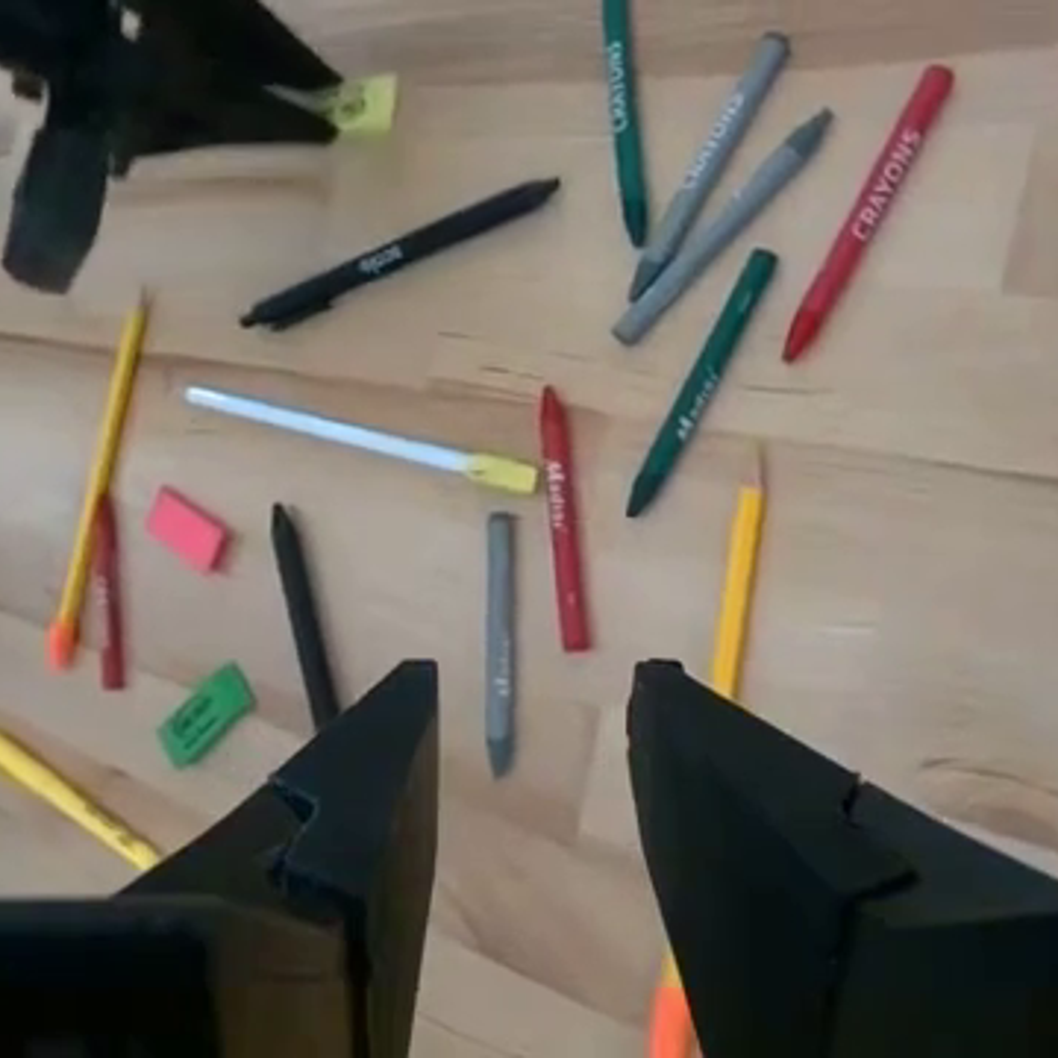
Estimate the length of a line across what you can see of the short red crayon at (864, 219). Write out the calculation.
True size ≈ 8.8 cm
Endpoints: (791, 359), (945, 68)
Apparent size = √((945 - 791)² + (359 - 68)²) = 329 px
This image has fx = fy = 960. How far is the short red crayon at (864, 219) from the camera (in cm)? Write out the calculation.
Depth = focal length · true size / apparent size = 960 · 8.8 / 329 = 25.7 cm
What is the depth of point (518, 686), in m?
0.319
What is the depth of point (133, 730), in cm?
41.8
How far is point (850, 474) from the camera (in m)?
0.268
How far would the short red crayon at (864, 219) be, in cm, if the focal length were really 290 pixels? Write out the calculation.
Depth = focal length · true size / apparent size = 290 · 8.8 / 329 = 7.8 cm
